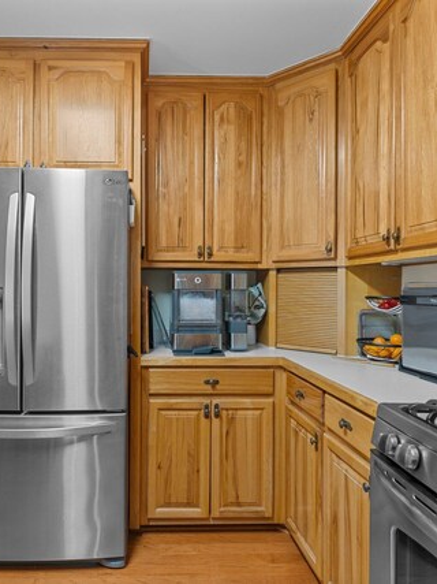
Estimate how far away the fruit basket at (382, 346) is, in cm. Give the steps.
Edges: (360, 352), (402, 346)
True size ~ 19.1 cm
Size in the image = sqrt((402 - 360)**2 + (352 - 346)**2) = 42 px
Focal length ~ 510 px
Distance = focal length * true size / size in the image = 510 * 19.1 / 42 = 231.9 cm
